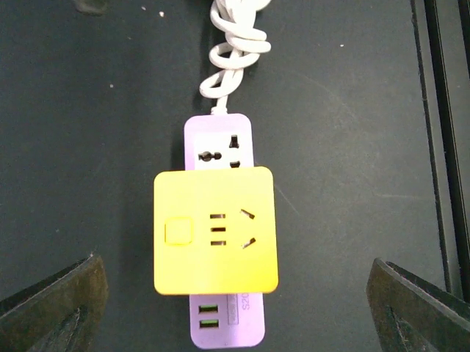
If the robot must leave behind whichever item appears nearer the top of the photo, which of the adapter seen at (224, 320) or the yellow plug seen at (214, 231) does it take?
the adapter
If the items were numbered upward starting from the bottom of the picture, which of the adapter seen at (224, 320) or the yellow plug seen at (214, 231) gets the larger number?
the yellow plug
